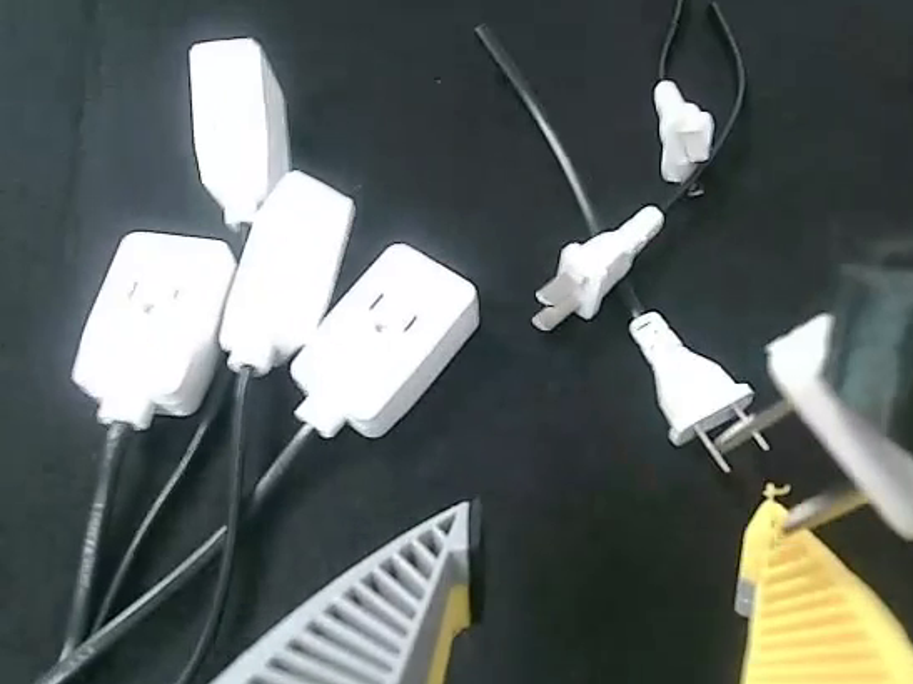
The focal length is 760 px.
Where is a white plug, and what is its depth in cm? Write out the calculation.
Pixel: (394, 331)
Opposite edges: (316, 427), (446, 267)
Size in the image = sqrt((446 - 316)^2 + (427 - 267)^2) = 206 px
Real size ≈ 5.7 cm
Distance from the camera = focal length * real size / size in the image = 760 * 5.7 / 206 = 21.0 cm
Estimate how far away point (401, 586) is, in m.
0.10
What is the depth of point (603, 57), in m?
0.28
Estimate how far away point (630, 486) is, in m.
0.21
